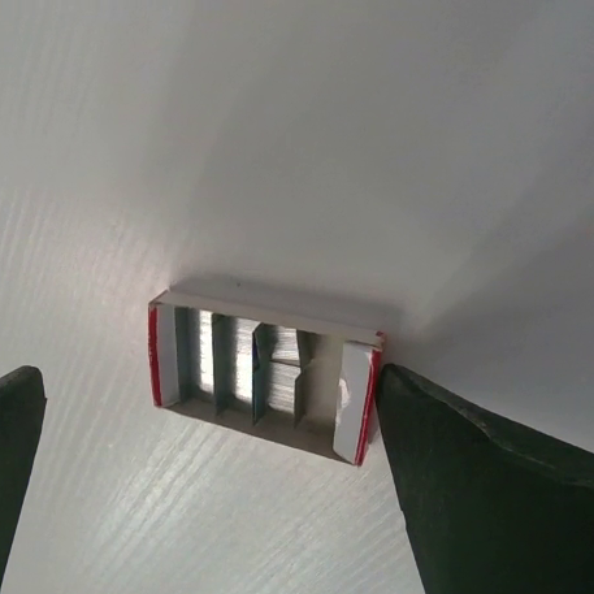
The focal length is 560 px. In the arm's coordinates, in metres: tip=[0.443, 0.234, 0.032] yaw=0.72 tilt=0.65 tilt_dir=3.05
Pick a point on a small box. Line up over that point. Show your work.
Small box: at (263, 369)
Going straight down, the gripper lands at: (241, 345)
Gap right in the picture ≈ 0.008 m
Gap up in the picture ≈ -0.007 m
Picture right, in the arm's axes = (cos(yaw), sin(yaw)) = (cos(0.72), sin(0.72)) = (0.752, 0.659)
Picture up, in the arm's axes = (-sin(yaw), cos(yaw)) = (-0.659, 0.752)
Move = gap right * picture right + gap up * picture up = 0.008 * (0.752, 0.659) + (-0.007) * (-0.659, 0.752) = (0.011, 0.000) m
Goal = tip + move = (0.443, 0.234) + (0.011, 0.000) = (0.454, 0.234) m
Distance to move = sqrt(0.011^2 + 0.000^2) = 0.011 m
Lined up before the move (within 0.02 m)? 0.011 < 0.02, so yes
